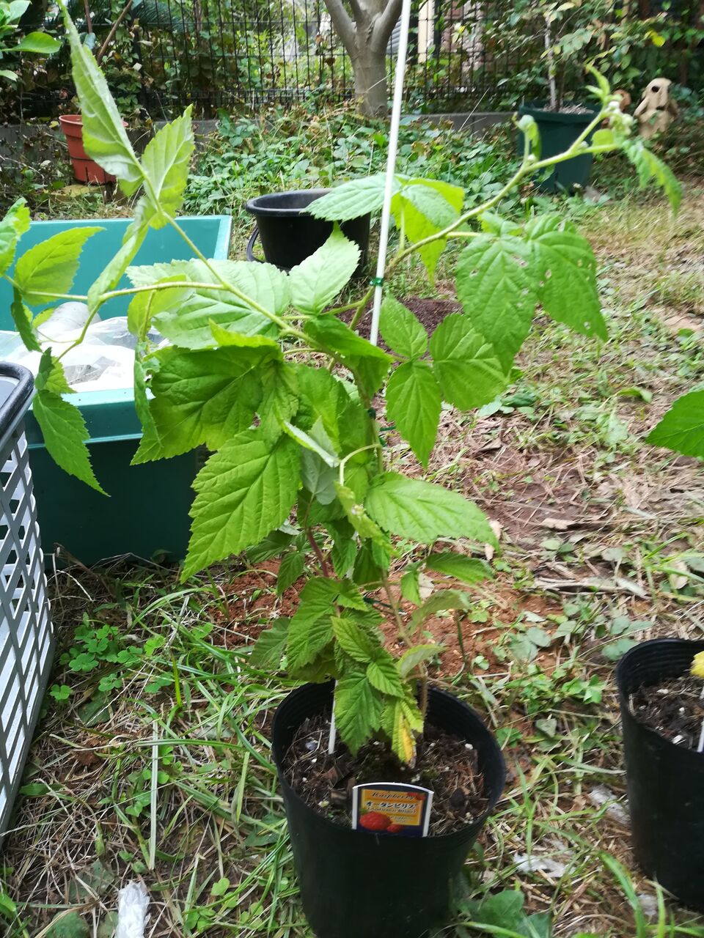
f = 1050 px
| front-most of the terracotta flower pot seen at column 80, row 153, the black bucket seen at column 298, row 228 | black bucket |
| the dark green plastic pot seen at column 559, row 143 camera depth (centimeters) | 349 |
| the surface at column 663, row 609 distance from lens (centimeters) | 184 |
| closer: the garden ornament figurine seen at column 656, row 108 or the surface at column 556, row 474 | surface at column 556, row 474 |
